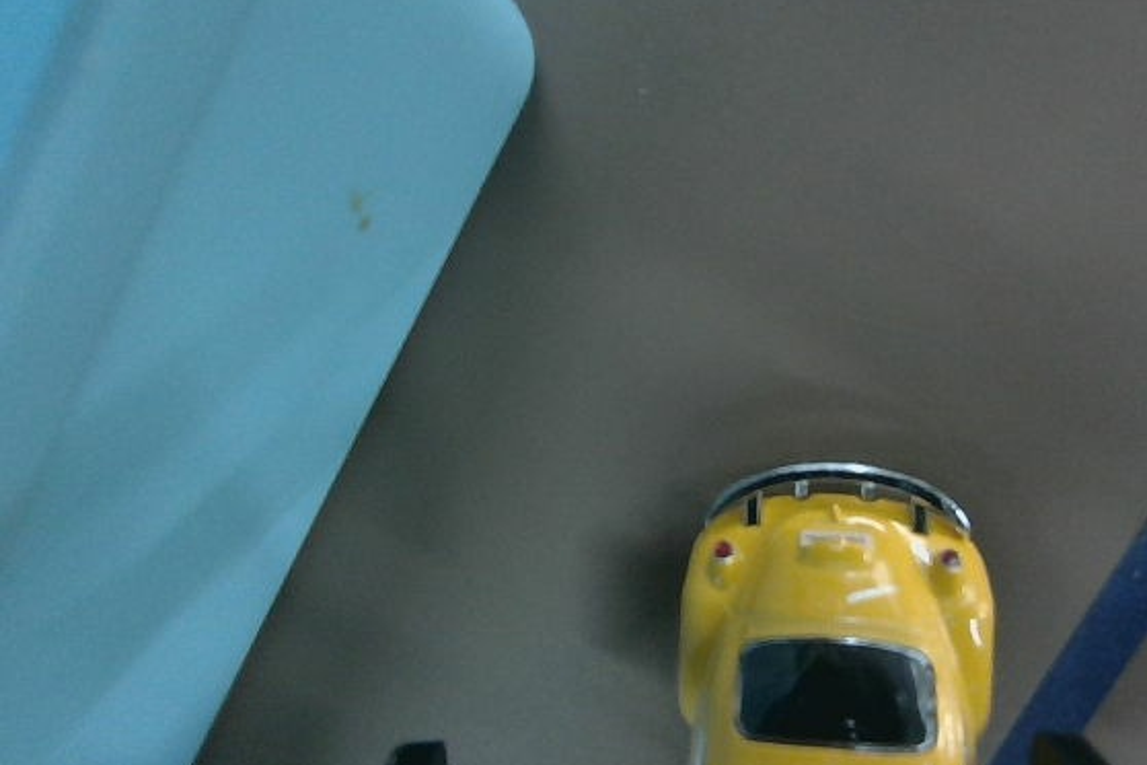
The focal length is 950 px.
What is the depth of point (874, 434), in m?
0.159
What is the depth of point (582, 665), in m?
0.171
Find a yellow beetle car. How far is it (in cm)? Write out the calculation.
Pixel: (837, 613)
Edge pixels: (679, 686), (991, 686)
Size in pixels = 991 - 679 = 312 px
Actual size ≈ 4.6 cm
Depth = focal length * actual size / size in pixels = 950 * 4.6 / 312 = 14.0 cm
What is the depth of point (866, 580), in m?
0.137
